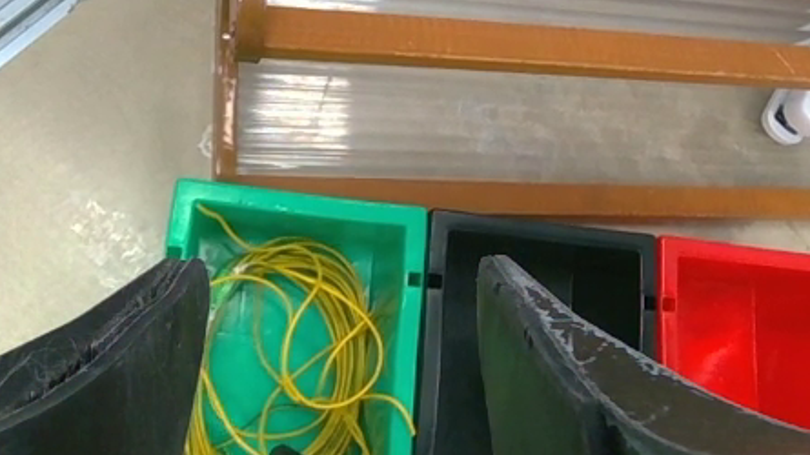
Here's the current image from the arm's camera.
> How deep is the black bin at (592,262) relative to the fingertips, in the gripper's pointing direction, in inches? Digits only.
5.9
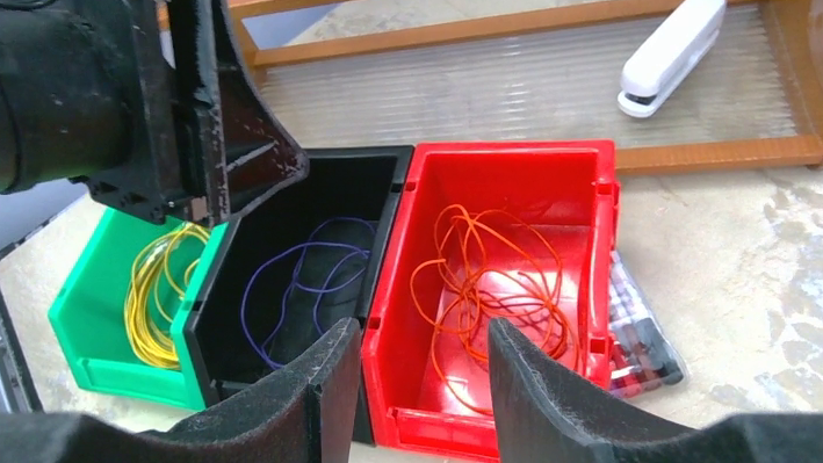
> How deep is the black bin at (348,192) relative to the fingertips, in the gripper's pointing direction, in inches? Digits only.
7.8
